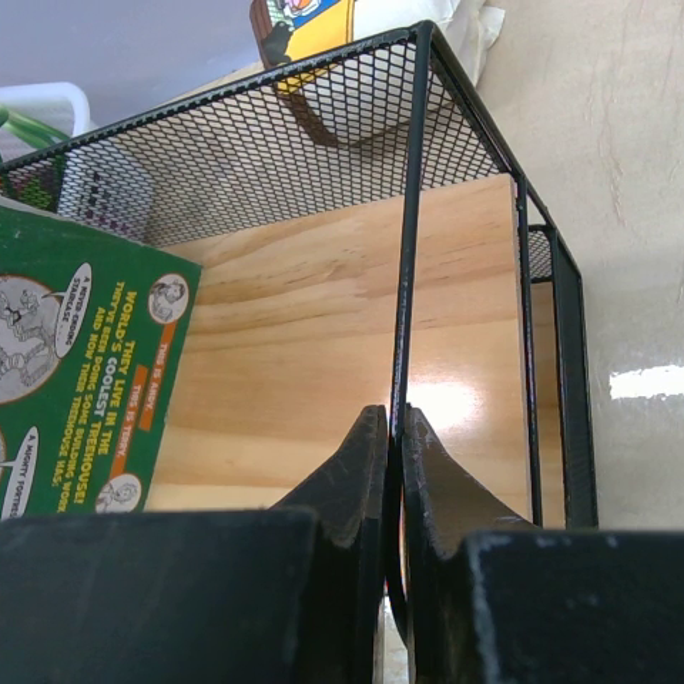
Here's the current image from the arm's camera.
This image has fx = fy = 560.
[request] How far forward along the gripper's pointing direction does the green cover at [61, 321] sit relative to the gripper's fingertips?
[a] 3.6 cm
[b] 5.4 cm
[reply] b
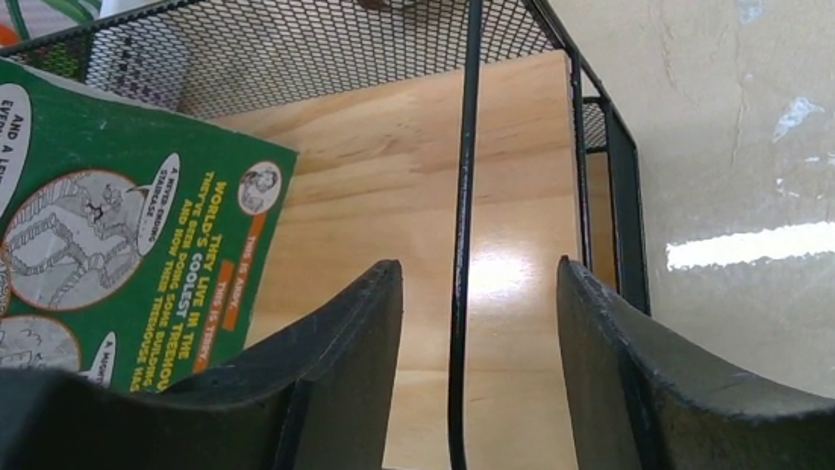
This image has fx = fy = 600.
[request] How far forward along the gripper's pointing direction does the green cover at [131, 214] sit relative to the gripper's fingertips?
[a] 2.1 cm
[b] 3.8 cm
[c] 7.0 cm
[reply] b
